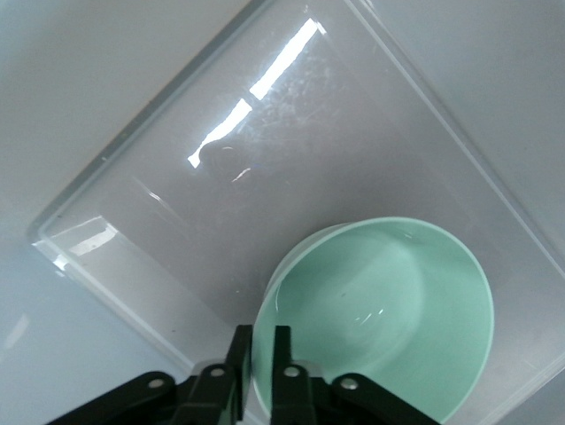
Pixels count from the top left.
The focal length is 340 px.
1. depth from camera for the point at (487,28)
18.7 centimeters
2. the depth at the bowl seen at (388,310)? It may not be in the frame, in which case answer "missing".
20.4 centimeters
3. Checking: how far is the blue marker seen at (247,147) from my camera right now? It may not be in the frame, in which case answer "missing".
missing
